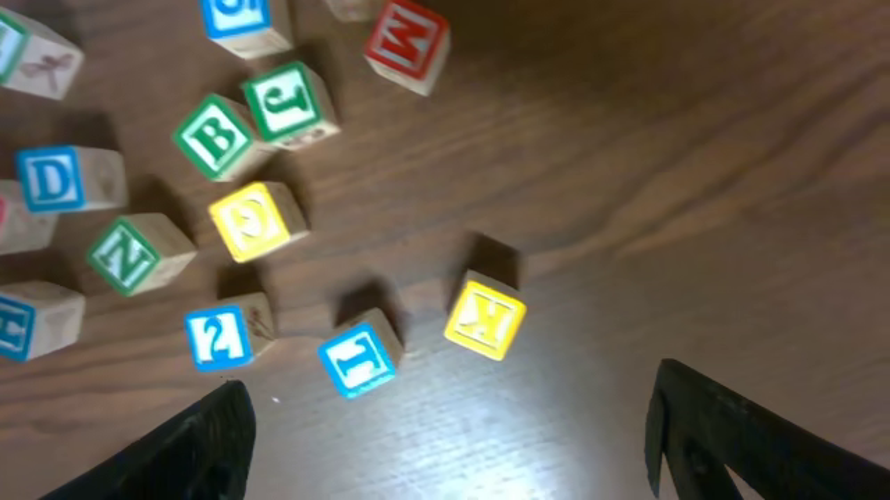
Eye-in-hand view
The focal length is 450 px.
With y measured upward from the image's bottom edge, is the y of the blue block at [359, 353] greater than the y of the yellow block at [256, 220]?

no

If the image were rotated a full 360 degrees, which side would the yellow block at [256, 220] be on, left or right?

left

